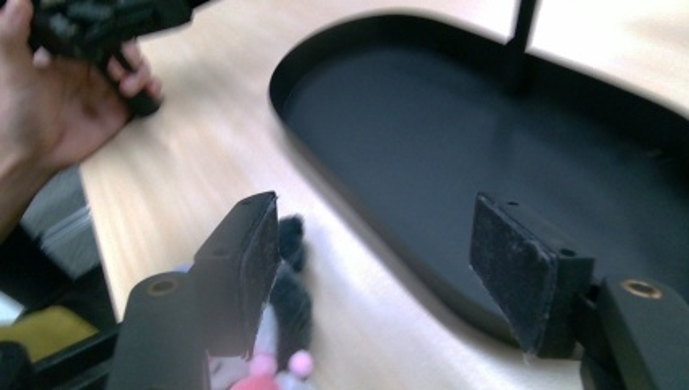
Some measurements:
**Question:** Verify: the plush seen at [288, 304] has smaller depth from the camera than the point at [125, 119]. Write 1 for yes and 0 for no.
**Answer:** 1

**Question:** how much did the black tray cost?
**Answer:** Can't tell the tray's price from a photo.

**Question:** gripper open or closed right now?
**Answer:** Open

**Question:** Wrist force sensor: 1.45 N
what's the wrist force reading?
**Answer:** The wrist force sensor reads 1.45 N.

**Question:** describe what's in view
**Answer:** A black tray with rounded corners and an upright post sits on a light wood table, with fuzzy dark and pink items near the gripper jaws and a hand holding a black device at upper left.

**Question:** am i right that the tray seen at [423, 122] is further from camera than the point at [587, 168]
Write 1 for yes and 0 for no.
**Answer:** 1

